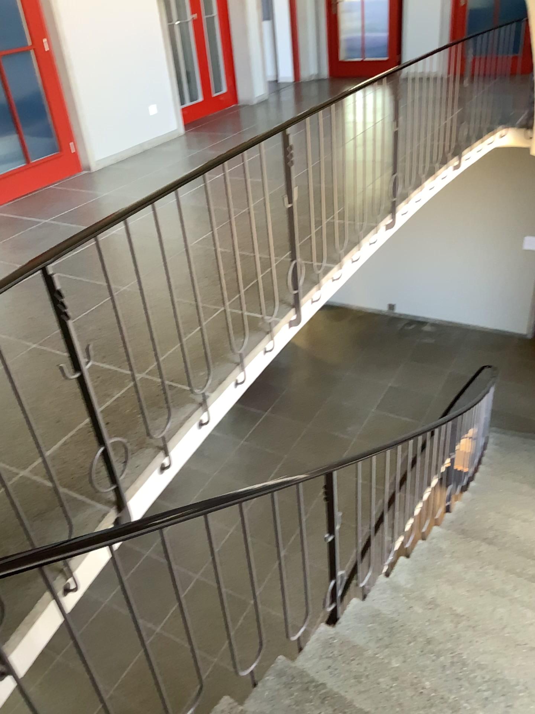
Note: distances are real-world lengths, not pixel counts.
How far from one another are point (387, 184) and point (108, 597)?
3066 mm

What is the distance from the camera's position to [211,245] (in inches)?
106

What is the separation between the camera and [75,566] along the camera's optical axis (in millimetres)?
1966

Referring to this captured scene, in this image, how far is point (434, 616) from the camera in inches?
110

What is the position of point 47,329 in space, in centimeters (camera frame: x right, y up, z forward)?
(-115, 11, 311)

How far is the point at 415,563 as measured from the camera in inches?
131

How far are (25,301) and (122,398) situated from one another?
1.25m

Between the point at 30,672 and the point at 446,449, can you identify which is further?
the point at 446,449

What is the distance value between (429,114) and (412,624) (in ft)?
10.6

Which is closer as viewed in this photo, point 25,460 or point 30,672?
point 30,672

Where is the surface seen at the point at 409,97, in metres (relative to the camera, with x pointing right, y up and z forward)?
(0.94, 1.65, 3.91)

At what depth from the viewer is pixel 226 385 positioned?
2.69m

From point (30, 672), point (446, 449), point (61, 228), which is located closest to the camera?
point (30, 672)

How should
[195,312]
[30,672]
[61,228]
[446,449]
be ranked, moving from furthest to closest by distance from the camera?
1. [61,228]
2. [446,449]
3. [195,312]
4. [30,672]

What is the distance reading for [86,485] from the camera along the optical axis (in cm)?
216

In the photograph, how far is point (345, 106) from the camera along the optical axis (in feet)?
10.8

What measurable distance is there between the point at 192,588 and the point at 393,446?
135cm

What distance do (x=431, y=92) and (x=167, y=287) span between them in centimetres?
261

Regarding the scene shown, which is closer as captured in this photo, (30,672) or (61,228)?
(30,672)

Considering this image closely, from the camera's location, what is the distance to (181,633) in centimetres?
167

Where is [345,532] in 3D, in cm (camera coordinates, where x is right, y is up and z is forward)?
(34, -78, 254)

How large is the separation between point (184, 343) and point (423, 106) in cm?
248

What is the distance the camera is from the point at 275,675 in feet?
7.03
